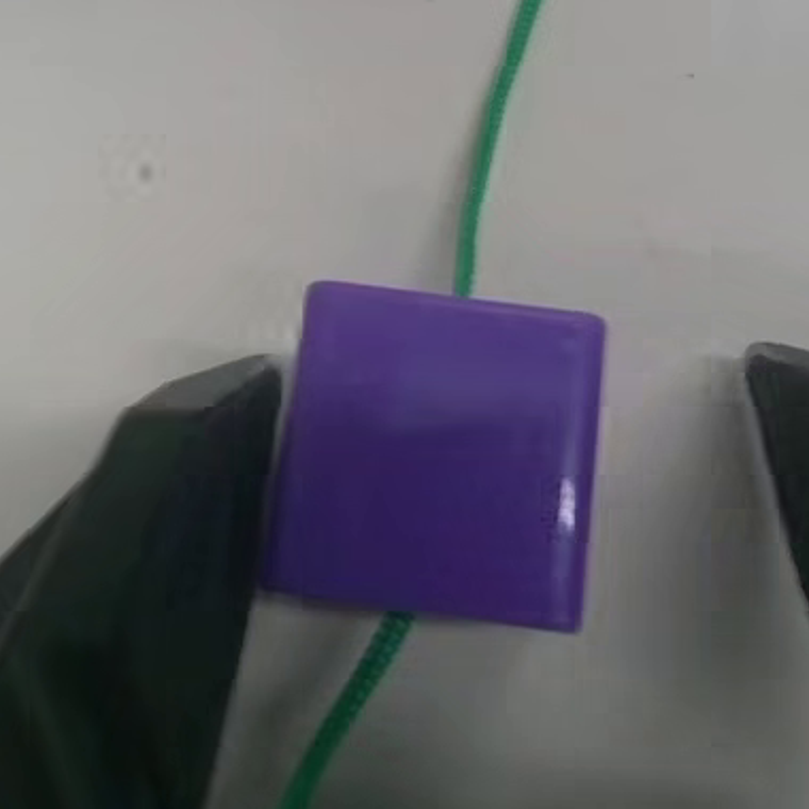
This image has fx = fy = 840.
Q1. Does the purple block measure less than 2 inches from side to side?
A1. Yes.

Q2. Let me know the depth of the purple block. (in inches)
A2. 3.2 inches.

